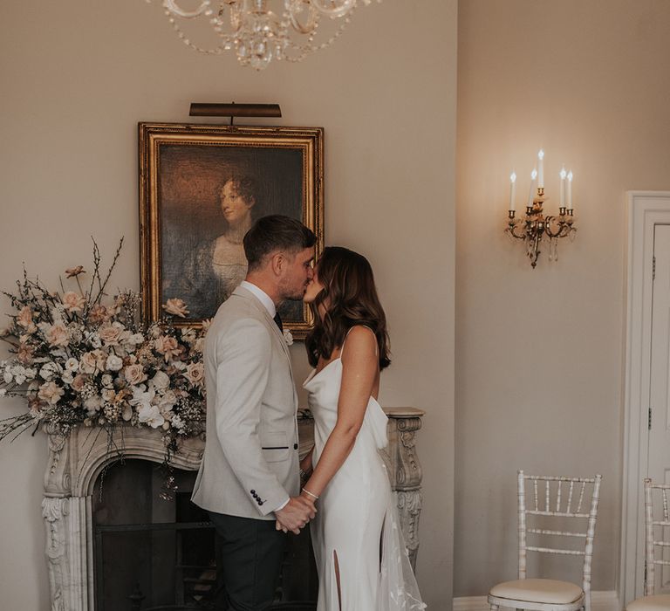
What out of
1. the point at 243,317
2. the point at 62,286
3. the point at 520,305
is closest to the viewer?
the point at 243,317

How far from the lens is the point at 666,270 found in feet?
14.0

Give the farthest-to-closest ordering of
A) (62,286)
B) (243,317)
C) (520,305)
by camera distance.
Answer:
(520,305)
(62,286)
(243,317)

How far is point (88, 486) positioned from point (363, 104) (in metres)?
2.11

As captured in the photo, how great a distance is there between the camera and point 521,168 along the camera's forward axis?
416 cm

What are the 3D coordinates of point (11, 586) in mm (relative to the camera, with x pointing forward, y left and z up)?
(3523, 1439, -1249)

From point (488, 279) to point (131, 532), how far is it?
2175mm

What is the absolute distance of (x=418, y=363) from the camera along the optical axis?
3.76m

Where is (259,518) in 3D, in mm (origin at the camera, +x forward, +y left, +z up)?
(2549, 243, -687)

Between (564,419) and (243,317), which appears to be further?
(564,419)

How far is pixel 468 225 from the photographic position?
13.6ft

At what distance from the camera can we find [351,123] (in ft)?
12.2

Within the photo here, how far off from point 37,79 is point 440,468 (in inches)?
101

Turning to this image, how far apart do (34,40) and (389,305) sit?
6.57 ft

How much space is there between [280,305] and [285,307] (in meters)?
0.03

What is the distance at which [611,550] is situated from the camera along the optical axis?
167 inches

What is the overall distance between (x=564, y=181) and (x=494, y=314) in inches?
30.9

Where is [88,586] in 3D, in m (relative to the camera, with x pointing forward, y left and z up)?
(3.37, 1.05, -1.19)

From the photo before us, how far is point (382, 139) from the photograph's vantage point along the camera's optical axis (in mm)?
3727

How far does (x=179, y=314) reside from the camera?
3.49m

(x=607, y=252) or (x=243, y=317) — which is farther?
(x=607, y=252)

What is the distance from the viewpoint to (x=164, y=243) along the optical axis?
11.7ft
